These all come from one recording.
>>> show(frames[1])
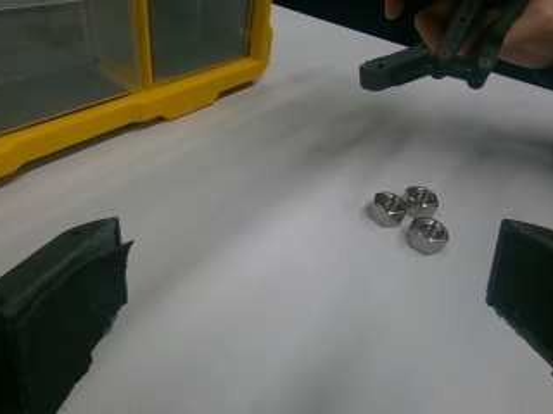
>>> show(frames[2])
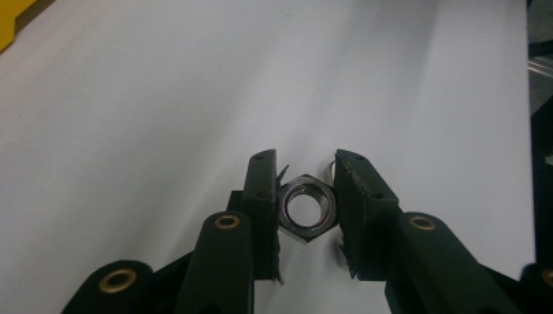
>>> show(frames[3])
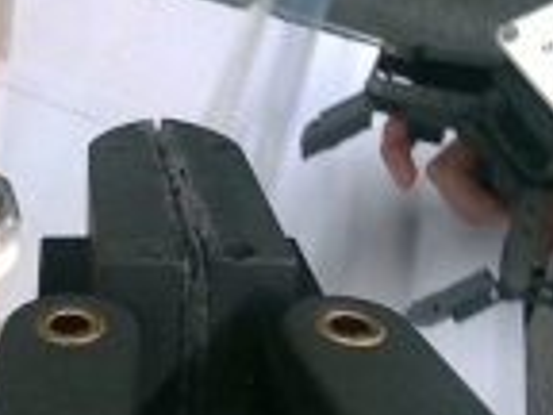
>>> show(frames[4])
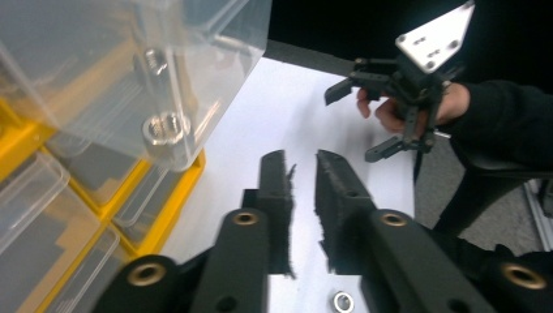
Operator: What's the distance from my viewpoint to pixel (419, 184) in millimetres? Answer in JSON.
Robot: {"answer_mm": 1236}
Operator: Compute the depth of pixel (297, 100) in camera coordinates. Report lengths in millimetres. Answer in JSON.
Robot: {"answer_mm": 488}
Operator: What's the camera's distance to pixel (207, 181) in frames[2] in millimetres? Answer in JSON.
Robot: {"answer_mm": 142}
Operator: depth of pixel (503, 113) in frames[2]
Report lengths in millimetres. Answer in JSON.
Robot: {"answer_mm": 178}
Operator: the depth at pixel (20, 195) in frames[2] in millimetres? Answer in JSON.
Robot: {"answer_mm": 130}
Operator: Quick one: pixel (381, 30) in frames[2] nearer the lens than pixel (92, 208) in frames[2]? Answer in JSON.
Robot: {"answer": false}
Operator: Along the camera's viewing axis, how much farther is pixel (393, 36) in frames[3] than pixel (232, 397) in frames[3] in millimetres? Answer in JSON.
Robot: {"answer_mm": 1365}
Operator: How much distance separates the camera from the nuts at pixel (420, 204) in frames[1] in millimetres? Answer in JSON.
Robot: {"answer_mm": 244}
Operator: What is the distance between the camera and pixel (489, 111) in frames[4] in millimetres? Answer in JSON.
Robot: {"answer_mm": 369}
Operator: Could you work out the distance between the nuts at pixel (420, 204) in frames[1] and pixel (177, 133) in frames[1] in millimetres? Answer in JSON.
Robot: {"answer_mm": 183}
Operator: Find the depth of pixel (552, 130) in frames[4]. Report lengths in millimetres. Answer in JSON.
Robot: {"answer_mm": 369}
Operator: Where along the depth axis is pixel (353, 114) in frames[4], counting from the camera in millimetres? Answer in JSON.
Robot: {"answer_mm": 481}
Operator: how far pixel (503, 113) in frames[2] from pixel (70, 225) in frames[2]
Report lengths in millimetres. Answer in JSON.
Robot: {"answer_mm": 239}
